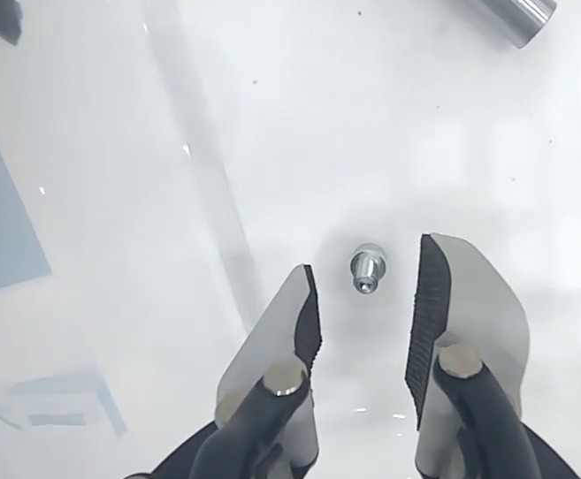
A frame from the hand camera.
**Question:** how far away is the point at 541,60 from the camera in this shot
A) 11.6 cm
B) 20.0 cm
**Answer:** A)

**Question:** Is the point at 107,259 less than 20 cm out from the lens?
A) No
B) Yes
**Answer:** B)

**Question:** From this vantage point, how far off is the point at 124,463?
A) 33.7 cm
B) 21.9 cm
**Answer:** B)

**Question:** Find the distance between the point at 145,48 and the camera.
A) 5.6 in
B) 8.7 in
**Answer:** A)

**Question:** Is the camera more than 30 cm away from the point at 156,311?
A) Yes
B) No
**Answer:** B)

